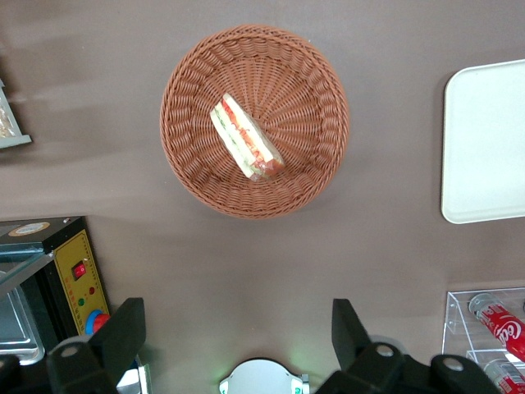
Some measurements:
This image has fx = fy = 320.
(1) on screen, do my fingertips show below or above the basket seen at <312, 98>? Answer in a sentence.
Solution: The fingertips appear below the basket seen at <312, 98> in the 2D image.
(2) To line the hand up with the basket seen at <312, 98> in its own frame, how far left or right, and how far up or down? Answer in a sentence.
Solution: The gripper should go 9.1 cm to the right and 15.8 cm up.
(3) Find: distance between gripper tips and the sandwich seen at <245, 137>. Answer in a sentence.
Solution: The straight-line distance between the gripper tips and the sandwich seen at <245, 137> is 32.8 cm.
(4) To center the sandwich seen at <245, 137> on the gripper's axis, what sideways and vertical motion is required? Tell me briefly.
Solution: Go 1.3 cm to the left and 9.3 cm up.
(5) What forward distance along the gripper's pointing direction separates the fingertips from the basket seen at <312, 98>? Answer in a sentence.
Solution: Depth-wise, along the approach, the basket seen at <312, 98> lies in front of the fingers by 38.1 cm.
